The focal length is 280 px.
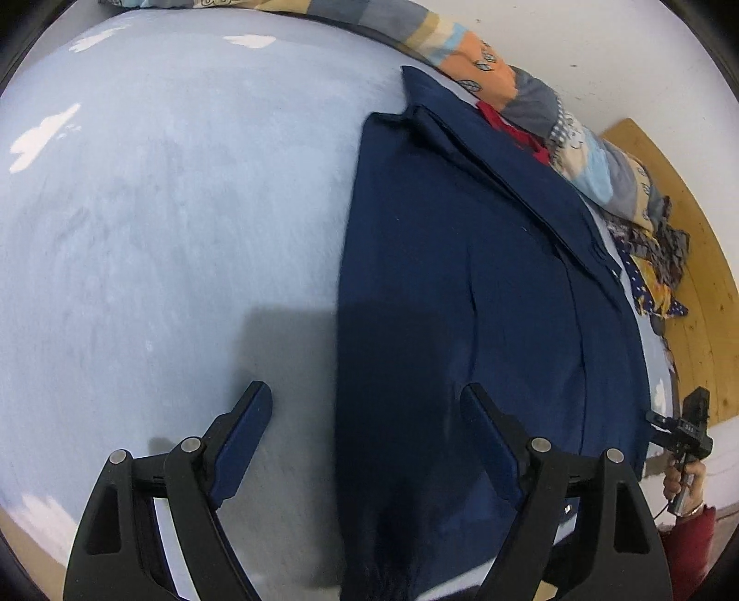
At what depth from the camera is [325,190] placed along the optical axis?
166 millimetres

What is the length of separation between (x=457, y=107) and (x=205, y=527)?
410 mm

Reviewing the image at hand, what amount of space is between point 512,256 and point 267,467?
9.20 inches

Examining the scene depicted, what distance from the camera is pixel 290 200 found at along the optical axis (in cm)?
15.2

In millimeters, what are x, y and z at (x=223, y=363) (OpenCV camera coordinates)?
(-61, 23, 108)

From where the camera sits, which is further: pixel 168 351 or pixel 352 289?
pixel 352 289

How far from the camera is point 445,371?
0.147 meters

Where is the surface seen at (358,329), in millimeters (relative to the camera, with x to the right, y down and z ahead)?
(-4, 10, 139)

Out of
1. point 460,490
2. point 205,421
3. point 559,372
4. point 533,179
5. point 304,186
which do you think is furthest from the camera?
point 533,179

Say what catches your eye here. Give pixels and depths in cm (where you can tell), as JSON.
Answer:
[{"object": "red collar", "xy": [508, 129], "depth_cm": 41.4}, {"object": "wooden board", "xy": [693, 231]}, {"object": "navy coat", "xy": [462, 254], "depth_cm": 18.9}, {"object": "pale blue bed sheet", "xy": [161, 208], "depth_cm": 11.6}, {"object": "long patchwork pillow", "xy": [485, 69]}]

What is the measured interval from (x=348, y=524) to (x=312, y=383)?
0.071m

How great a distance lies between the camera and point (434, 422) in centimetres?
13.3

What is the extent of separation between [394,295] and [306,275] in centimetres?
4.7

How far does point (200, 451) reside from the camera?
0.063 meters

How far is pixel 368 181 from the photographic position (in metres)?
0.179

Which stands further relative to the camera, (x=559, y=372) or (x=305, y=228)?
(x=559, y=372)

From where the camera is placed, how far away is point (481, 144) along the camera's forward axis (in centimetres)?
25.4

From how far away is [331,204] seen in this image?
16.3cm
